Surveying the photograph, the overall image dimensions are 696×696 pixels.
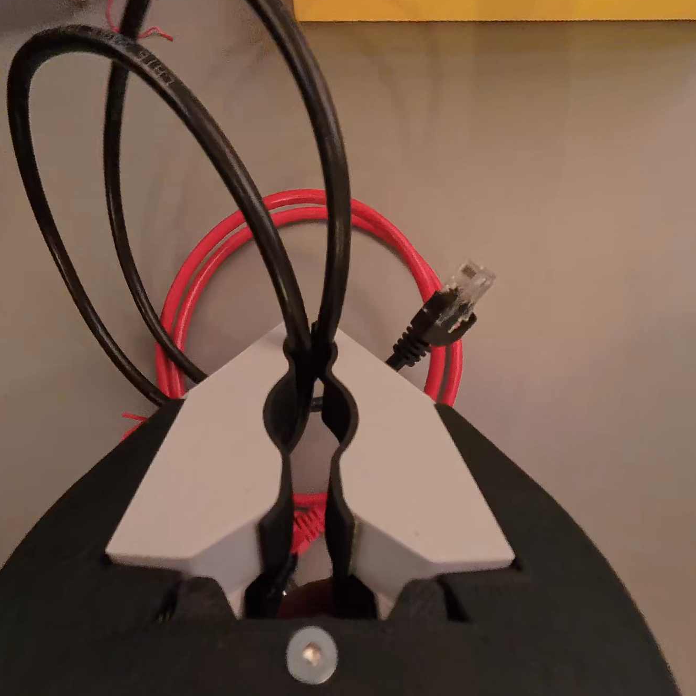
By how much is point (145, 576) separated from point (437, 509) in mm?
47

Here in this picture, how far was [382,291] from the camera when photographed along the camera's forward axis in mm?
220

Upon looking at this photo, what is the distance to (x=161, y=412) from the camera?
8.8cm

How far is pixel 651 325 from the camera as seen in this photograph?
0.765 feet

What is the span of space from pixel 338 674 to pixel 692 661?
0.238 metres

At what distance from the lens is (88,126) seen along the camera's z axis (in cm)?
22.1

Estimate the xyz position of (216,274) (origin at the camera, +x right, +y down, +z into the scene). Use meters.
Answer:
(-0.068, -0.037, 0.212)

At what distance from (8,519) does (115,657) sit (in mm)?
185

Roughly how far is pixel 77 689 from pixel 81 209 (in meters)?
0.228

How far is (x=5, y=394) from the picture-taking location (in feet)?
0.609

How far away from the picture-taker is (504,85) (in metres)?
0.257

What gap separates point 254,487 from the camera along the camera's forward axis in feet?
0.238

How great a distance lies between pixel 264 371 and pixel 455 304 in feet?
0.235

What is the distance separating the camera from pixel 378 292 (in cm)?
22.0

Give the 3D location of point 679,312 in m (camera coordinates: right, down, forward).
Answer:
(0.169, -0.017, 0.237)

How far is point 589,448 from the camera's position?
215mm

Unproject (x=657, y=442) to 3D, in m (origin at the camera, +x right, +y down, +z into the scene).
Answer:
(0.148, 0.047, 0.219)

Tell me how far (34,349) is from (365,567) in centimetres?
20.0
